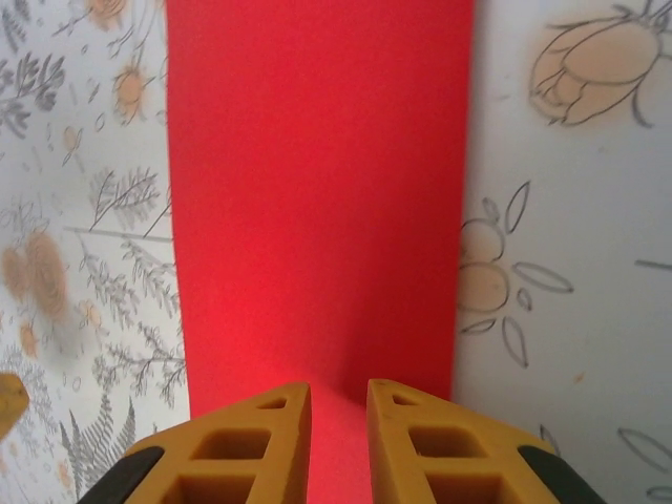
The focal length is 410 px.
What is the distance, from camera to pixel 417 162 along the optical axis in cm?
8.9

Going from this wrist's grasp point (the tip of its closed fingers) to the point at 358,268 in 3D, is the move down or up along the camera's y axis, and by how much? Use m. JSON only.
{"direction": "up", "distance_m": 0.030}

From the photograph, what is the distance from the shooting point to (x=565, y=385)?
0.081 m

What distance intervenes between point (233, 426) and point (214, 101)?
0.090 meters

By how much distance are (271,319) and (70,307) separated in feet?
0.440

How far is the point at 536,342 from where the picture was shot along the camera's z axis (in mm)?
83

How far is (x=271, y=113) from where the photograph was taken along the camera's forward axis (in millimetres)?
109

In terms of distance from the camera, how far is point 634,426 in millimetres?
75

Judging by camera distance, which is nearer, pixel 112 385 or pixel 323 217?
pixel 323 217

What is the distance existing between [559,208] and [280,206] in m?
0.067

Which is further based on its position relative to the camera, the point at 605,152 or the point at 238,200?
the point at 238,200

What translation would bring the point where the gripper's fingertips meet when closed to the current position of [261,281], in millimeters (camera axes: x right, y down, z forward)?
(-22, -25, 26)

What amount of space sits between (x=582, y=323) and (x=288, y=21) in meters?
0.095

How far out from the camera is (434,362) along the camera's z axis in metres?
0.093

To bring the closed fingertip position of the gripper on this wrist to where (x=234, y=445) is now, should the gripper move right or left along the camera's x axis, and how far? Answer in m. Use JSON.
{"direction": "left", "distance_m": 0.019}

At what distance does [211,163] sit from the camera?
125 mm

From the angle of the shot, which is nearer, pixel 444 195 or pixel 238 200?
pixel 444 195

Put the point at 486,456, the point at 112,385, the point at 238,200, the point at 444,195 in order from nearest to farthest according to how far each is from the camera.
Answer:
the point at 486,456 < the point at 444,195 < the point at 238,200 < the point at 112,385

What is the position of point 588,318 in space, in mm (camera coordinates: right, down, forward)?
(47, 13, 77)

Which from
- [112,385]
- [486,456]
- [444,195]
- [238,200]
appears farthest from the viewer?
[112,385]

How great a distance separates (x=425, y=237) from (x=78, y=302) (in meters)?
0.176

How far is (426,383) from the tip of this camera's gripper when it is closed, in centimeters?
2.0

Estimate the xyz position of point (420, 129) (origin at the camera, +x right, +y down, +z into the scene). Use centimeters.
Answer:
(1.8, -2.6, 8.7)

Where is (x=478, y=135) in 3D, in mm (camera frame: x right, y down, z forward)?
(28, -23, 82)

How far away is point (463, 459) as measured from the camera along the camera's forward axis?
0.062 m

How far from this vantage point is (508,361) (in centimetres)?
8.6

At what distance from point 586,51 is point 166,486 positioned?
9.5cm
